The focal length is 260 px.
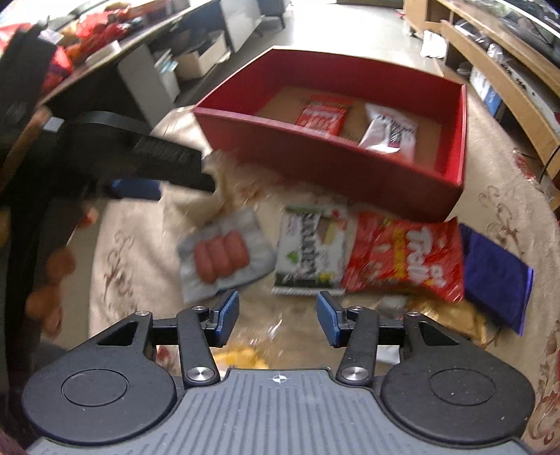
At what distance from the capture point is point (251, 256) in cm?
23.3

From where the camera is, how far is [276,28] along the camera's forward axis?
1.290 meters

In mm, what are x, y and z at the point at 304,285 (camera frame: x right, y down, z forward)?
(20, 39, 212)

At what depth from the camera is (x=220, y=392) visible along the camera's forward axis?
0.163 feet

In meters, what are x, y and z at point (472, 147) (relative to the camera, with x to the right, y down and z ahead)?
(0.236, -0.110, 0.243)

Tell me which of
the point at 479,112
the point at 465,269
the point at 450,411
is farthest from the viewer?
the point at 479,112

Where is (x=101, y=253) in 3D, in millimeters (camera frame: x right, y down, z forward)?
(-225, 21, 273)

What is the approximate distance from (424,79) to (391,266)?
0.244m

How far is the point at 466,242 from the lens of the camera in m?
0.190

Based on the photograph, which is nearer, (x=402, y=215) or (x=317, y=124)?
(x=402, y=215)

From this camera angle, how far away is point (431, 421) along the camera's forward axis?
1.40 inches

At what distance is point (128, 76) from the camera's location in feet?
1.386

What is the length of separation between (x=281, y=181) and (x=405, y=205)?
0.127 metres

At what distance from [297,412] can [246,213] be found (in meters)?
0.223

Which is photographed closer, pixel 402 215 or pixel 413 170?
pixel 413 170

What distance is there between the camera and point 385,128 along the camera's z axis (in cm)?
25.4

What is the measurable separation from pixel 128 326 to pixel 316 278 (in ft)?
0.523

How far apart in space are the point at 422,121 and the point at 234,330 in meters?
0.328

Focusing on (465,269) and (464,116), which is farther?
(464,116)

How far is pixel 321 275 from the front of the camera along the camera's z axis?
0.700 feet

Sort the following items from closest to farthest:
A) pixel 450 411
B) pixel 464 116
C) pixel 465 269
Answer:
1. pixel 450 411
2. pixel 465 269
3. pixel 464 116

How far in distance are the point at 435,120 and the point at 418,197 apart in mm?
168

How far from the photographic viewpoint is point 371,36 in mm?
1072
